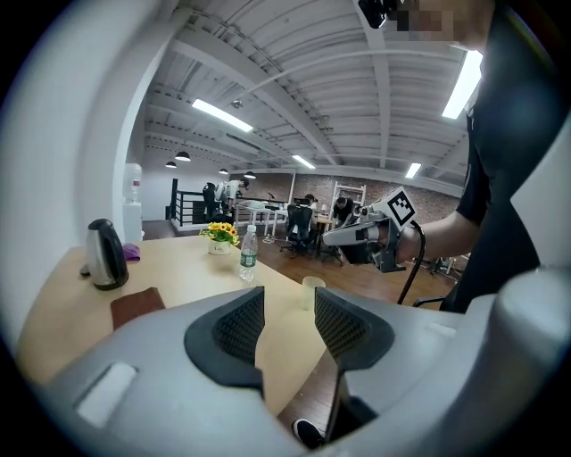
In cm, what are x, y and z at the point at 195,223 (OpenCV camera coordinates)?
(-262.5, -3.8, 346.9)

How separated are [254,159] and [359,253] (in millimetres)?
5615

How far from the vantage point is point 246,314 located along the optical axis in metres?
0.07

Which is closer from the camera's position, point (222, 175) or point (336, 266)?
point (336, 266)

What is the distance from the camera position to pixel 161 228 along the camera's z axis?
2.96 m

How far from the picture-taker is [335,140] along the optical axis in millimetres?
3290

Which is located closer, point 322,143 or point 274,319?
point 274,319

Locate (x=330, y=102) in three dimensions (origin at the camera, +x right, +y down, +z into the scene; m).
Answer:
(0.803, -2.249, 1.889)

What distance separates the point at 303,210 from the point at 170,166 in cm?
549.5

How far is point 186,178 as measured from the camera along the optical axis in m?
4.61

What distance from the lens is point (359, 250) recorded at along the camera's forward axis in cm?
26.6

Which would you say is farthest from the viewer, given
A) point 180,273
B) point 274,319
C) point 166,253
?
point 166,253

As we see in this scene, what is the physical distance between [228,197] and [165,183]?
3.92m

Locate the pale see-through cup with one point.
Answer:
(311, 292)

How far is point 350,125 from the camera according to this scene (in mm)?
2430

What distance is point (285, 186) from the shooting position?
5.14 meters

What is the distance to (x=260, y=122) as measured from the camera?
301.6cm

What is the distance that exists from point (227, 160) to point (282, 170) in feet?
8.16
